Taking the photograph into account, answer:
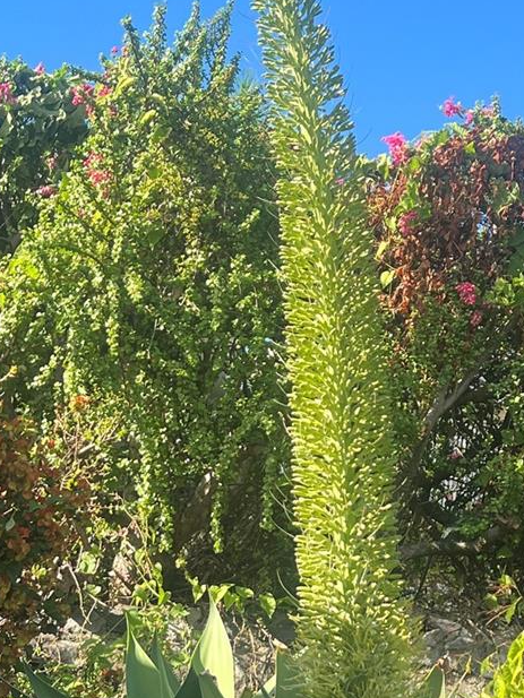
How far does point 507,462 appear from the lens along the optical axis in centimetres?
690

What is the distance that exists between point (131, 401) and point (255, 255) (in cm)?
125

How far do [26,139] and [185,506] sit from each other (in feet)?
18.3

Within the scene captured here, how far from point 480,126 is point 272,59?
597 centimetres

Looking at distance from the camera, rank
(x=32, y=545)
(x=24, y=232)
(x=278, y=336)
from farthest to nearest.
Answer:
(x=24, y=232)
(x=278, y=336)
(x=32, y=545)

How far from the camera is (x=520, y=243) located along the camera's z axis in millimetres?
7170

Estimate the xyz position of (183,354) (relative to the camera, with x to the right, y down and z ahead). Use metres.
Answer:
(-0.50, 0.04, 6.83)

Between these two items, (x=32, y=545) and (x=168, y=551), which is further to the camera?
(x=168, y=551)

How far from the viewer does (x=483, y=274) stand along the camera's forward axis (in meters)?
7.16

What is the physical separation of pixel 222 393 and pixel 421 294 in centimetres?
150

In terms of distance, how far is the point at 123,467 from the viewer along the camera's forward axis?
693 centimetres

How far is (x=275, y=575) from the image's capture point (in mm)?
7004

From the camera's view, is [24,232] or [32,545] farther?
[24,232]

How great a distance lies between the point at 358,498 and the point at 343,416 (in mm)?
161

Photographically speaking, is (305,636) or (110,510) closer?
(305,636)

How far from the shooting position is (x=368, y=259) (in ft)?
6.65

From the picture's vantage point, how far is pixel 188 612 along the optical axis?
5729 mm

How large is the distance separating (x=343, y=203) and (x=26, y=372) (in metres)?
5.83

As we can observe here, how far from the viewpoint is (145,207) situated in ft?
23.6

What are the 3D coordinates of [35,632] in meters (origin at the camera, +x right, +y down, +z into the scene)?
(-0.81, 1.01, 3.71)

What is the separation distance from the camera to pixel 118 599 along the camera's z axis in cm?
677

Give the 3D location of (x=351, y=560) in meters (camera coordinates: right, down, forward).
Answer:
(0.17, 0.41, 1.97)

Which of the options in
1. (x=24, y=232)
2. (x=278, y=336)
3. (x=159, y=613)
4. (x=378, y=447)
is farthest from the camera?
(x=24, y=232)
